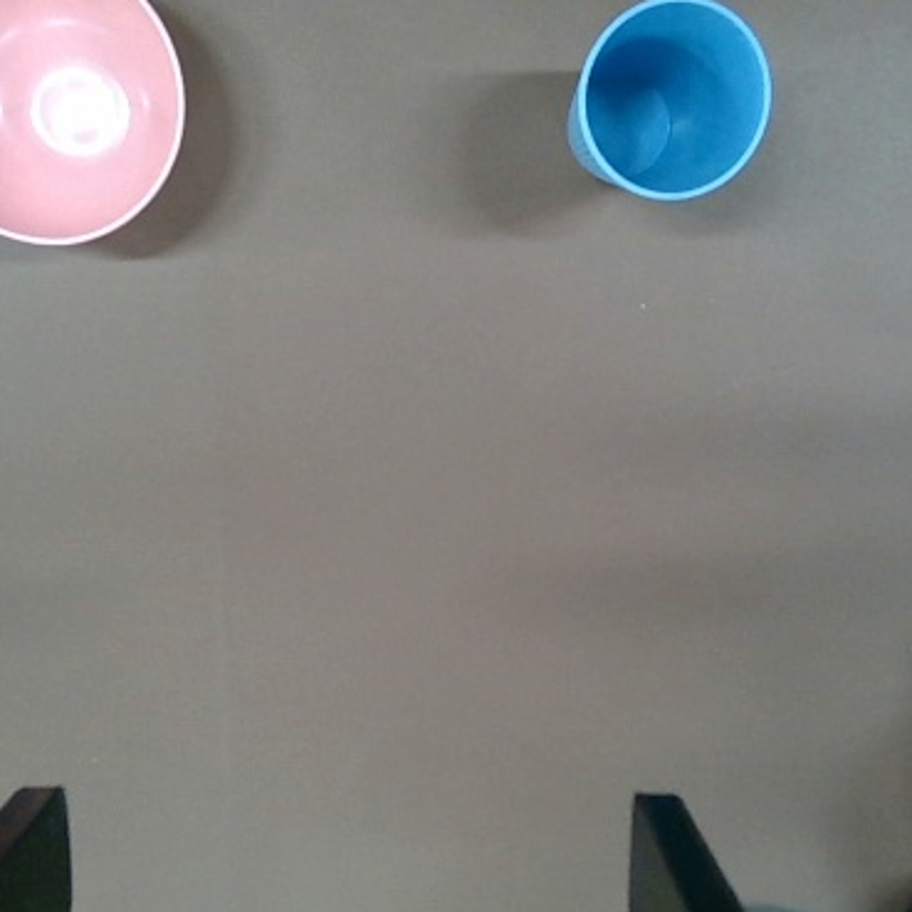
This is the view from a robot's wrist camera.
[request] How far must I translate sideways so my jaws align with the pink bowl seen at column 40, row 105? Reply in plain English.
[reply] 18.2 cm left or so.
[request] What distance along the pointing axis separates the jaws from the pink bowl? Reply in plain English.
[reply] About 35.0 cm, forward only.
